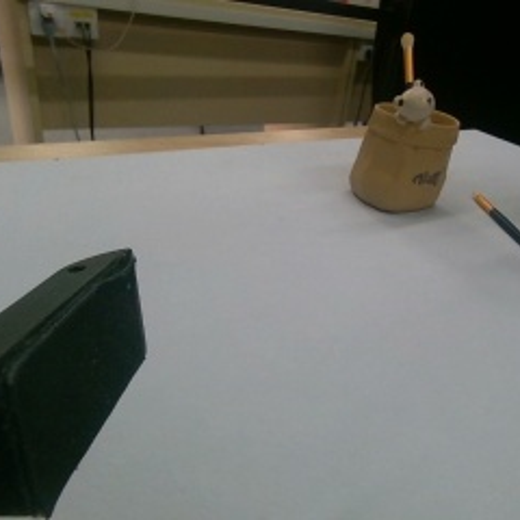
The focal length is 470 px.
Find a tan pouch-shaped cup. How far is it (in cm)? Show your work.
Pixel: (406, 150)
Edges: (387, 211), (413, 124)
Size in the image = sqrt((413 - 387)^2 + (211 - 124)^2) = 91 px
Actual size: about 7.3 cm
Distance = focal length * actual size / size in the image = 470 * 7.3 / 91 = 37.7 cm
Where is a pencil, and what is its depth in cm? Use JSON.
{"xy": [479, 198], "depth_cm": 45.5}
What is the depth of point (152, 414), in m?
0.190
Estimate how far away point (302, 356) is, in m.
0.234
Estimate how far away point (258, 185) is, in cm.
40.8
